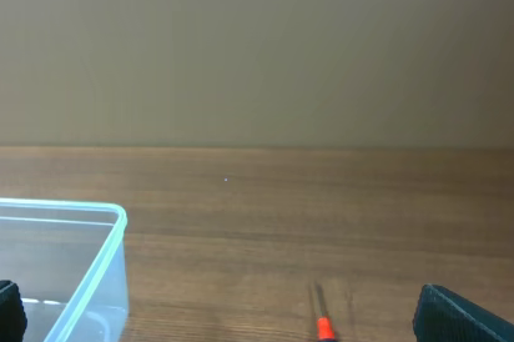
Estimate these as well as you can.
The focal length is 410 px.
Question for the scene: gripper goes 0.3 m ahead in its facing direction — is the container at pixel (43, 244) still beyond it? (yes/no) No
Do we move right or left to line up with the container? Left
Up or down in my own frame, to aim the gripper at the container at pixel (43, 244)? Down
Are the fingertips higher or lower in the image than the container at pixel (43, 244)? Lower
